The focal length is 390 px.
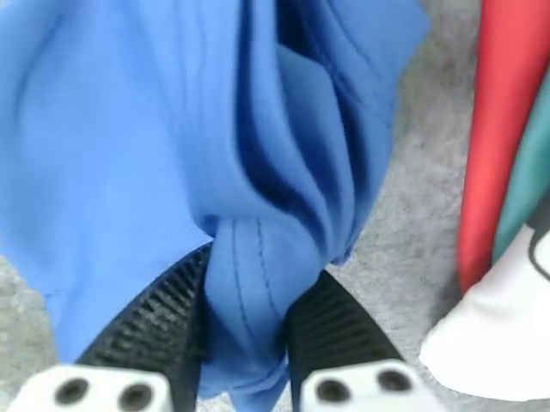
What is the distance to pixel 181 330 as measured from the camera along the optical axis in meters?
0.092

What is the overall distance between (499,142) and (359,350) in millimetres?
94

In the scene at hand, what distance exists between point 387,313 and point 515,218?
0.236 ft

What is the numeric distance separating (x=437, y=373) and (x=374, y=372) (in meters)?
0.120

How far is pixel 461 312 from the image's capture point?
156 mm

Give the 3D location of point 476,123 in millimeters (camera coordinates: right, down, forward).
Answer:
(72, -28, 137)

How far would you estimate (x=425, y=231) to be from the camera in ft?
0.539

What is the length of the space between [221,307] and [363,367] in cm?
4.3

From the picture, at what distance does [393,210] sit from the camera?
16.1 centimetres

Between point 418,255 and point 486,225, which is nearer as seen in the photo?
point 486,225

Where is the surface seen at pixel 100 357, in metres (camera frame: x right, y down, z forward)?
(-0.036, 0.033, 0.083)

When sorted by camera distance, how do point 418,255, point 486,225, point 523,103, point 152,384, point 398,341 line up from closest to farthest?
point 152,384, point 523,103, point 486,225, point 418,255, point 398,341

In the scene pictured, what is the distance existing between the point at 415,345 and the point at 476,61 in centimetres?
13.2

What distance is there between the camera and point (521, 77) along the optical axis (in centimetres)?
12.5

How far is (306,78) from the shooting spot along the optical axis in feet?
0.363

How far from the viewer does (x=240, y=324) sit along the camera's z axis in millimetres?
107

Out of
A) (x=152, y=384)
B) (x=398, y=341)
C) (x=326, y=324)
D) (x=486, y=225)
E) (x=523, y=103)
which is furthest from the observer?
(x=398, y=341)

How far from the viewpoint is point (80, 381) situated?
7.4 cm

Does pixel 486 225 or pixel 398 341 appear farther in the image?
pixel 398 341

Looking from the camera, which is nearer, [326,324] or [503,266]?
[326,324]

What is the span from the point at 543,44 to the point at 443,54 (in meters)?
0.029

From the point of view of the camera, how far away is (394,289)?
7.03 inches

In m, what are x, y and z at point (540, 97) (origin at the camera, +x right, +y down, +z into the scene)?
(0.087, -0.034, 0.125)
